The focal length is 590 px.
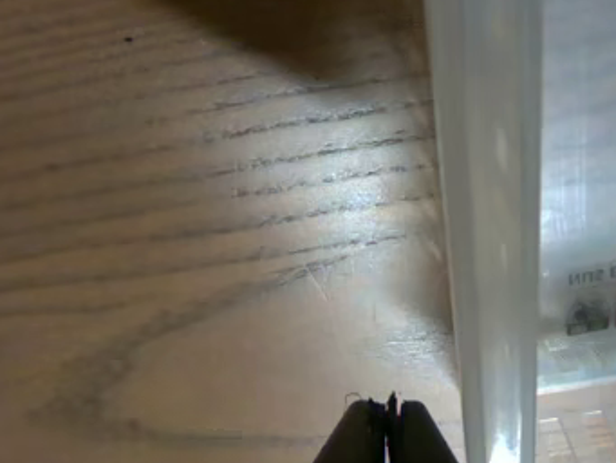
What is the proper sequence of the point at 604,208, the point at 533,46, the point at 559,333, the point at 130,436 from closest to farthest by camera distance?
the point at 533,46, the point at 604,208, the point at 559,333, the point at 130,436

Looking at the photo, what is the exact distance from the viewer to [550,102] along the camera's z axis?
12.9 cm

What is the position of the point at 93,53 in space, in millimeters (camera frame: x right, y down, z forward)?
(-45, -37, 129)

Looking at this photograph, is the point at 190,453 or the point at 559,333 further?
the point at 190,453

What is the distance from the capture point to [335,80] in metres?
0.130

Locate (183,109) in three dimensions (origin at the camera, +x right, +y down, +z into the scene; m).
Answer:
(-0.027, -0.027, 0.135)

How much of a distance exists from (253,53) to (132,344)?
9.2cm

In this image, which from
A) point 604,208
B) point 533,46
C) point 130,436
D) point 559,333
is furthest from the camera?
point 130,436

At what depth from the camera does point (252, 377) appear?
0.180 metres

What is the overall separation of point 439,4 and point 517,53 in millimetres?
21

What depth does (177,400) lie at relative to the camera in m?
0.186

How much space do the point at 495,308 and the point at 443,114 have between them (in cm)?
6.1

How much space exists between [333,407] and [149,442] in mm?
60

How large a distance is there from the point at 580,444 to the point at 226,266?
0.119 m

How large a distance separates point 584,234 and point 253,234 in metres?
0.087

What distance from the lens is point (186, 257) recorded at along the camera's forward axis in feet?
0.513

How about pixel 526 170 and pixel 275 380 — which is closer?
pixel 526 170

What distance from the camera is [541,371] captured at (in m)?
0.175

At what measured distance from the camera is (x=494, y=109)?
13.1 cm

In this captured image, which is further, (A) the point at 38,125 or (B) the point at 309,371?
(B) the point at 309,371

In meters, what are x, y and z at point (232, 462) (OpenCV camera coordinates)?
(-0.025, 0.077, 0.202)

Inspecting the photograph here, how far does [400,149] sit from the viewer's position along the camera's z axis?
0.453 feet

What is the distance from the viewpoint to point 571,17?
0.390 feet
